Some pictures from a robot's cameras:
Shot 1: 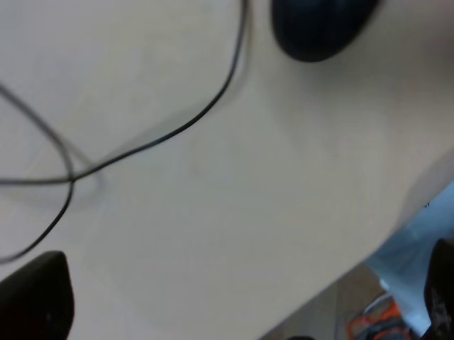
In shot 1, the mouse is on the right.
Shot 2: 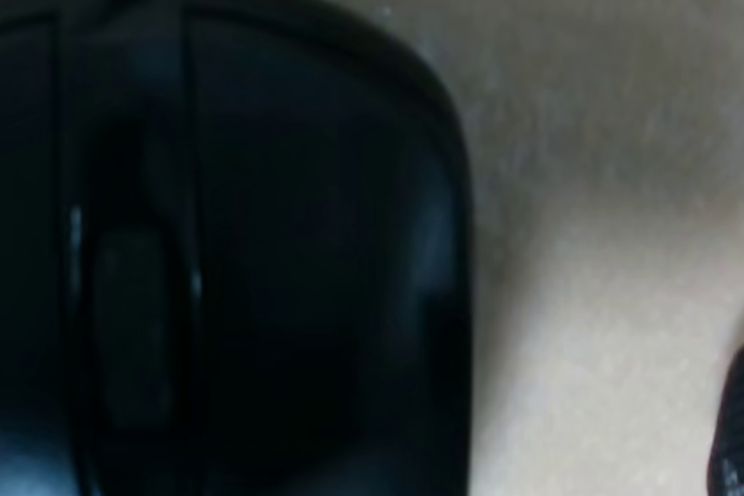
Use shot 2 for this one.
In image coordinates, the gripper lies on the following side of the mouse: right.
